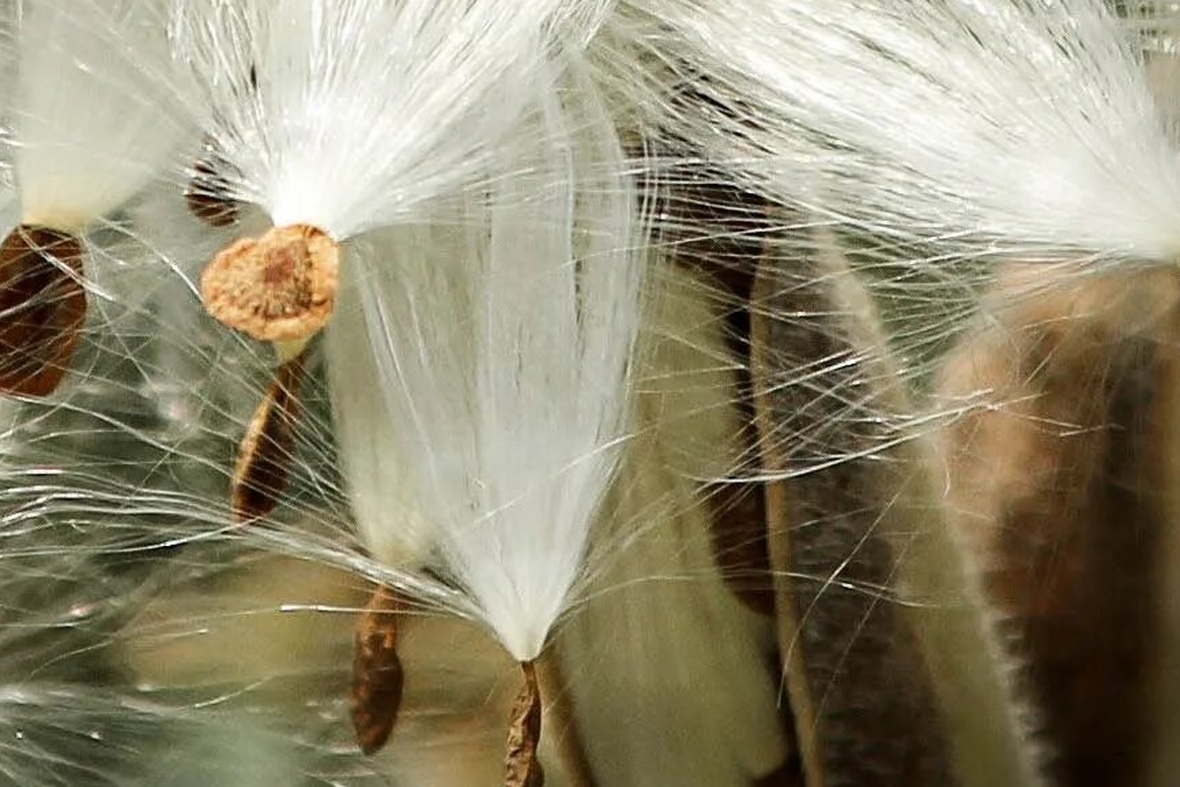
<question>Can you measure the dried seed pod husk at [907, 703] to the white silky floss at [498, 369] (cm)? Number only.</question>
<answer>2.6</answer>
<question>I'd like to know the width of the white silky floss at [498, 369]. I need it in cm. Number only.</question>
<answer>1.2</answer>
